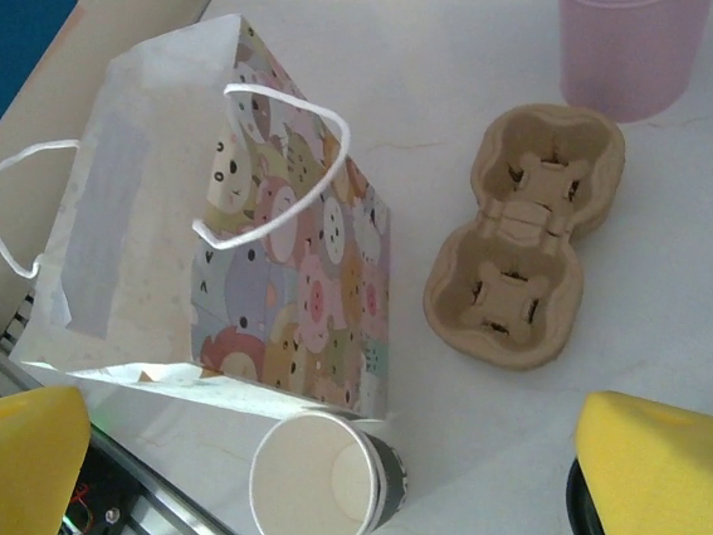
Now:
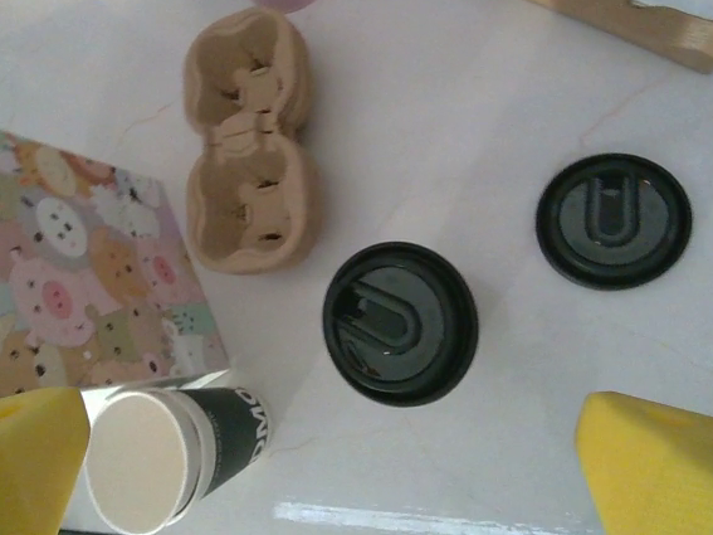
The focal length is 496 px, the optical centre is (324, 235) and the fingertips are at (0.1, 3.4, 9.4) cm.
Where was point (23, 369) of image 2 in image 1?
[285, 361]
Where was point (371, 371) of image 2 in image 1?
out of view
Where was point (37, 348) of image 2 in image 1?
[297, 344]
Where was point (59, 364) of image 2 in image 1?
[303, 367]
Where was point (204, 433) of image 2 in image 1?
[382, 484]
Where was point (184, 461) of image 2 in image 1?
[370, 497]
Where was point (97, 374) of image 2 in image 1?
[319, 387]
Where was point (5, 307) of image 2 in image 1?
[292, 296]
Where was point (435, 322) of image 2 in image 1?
out of view
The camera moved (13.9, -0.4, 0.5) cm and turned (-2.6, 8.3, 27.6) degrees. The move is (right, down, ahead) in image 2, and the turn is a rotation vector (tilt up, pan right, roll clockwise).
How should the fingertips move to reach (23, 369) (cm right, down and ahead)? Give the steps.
Same point in image 1: (285, 361)
Lens distortion: small
With the camera's turn undone = (285, 361) rotated by (2.6, -8.3, -27.6) degrees = (273, 360)
Disparity in x = 273 - 23 = 250 px
Pixels from centre = 273 - 324 = -51 px
Depth = (focal length · move right - pixels from centre · move ahead) / disparity = (496 · 13.9 - (-51) · 0.5) / 250 = (6894.4 - (-25.5)) / 250 = 6919.9 / 250 = 27.7 cm
Right of the camera ≈ -17.0 cm
Down from the camera ≈ 7.6 cm
From the fingertips = (right, down, depth) - fingertips = (-17.0, 7.6, 27.7) - (0.1, 3.4, 9.4) = (-17.1, 4.2, 18.3) cm
Would closing now pinch that exact spot? no
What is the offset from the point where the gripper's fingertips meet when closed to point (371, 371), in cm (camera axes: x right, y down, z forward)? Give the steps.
Same point in image 1: out of view, so can't triangulate
Depth by eye ≈ 26.1 cm
Right of the camera = (x - centre x) · depth / focal length = (371 - 324) · 26.1 / 496 = 2.5 cm
Down from the camera = (y - centre y) · depth / focal length = (371 - 235) · 26.1 / 496 = 7.2 cm
From the fingertips = (right, down, depth) - fingertips = (2.5, 7.2, 26.1) - (0.1, 3.4, 9.4) = (2.4, 3.8, 16.7) cm
Would closing now pinch that exact spot? no
